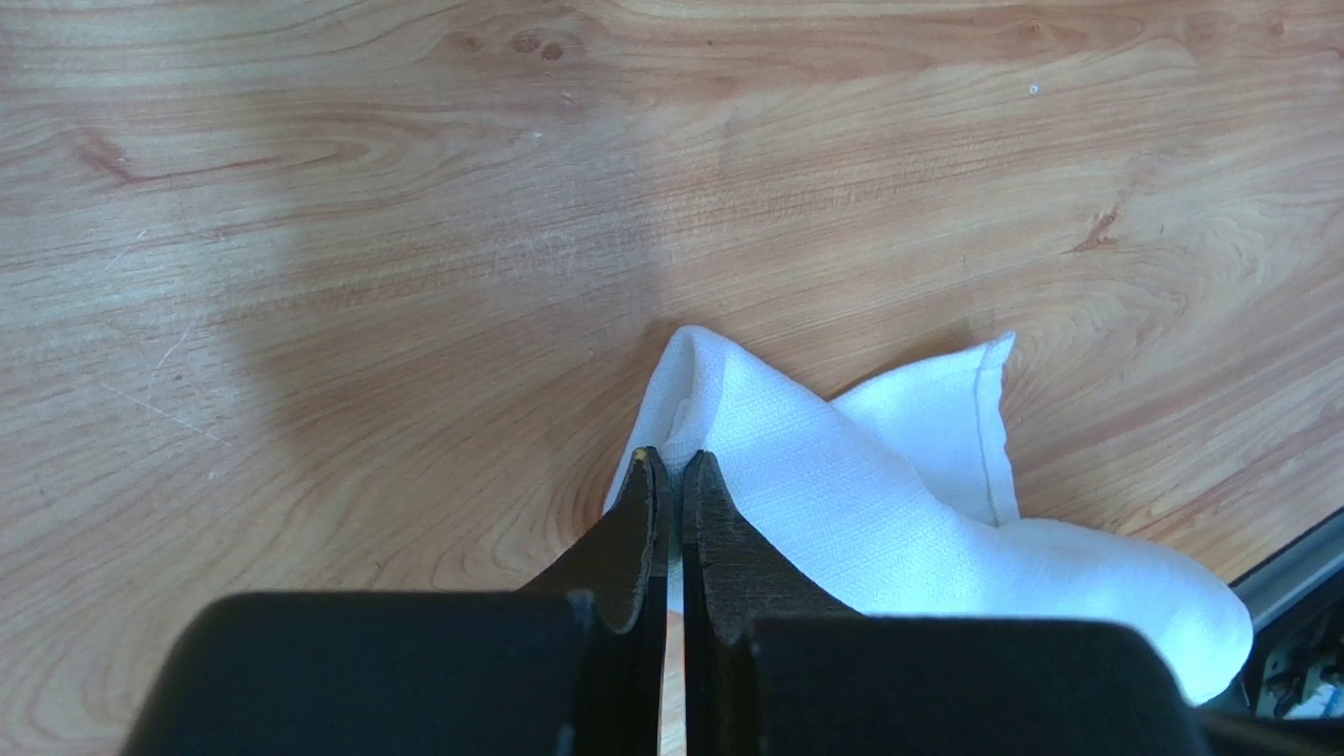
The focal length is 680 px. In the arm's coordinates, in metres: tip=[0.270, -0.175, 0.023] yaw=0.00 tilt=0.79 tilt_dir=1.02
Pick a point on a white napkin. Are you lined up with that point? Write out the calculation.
White napkin: pixel (865, 474)
Going straight down, the gripper lands at: (645, 448)
Error right in the picture ≈ 0.050 m
Error up in the picture ≈ -0.007 m
Picture right, in the arm's axes = (cos(yaw), sin(yaw)) = (cos(0.00), sin(0.00)) = (1.000, 0.000)
Picture up, in the arm's axes = (-sin(yaw), cos(yaw)) = (0.000, 1.000)
Move = error right · picture right + error up · picture up = 0.050 · (1.000, 0.000) + (-0.007) · (0.000, 1.000) = (0.050, -0.007) m
Target = tip + move = (0.270, -0.175) + (0.050, -0.007) = (0.320, -0.182) m
Length of the move = √(0.050² + (-0.007)²) = 0.050 m
Lined up (within 0.02 m)? 0.050 ≥ 0.02, so no
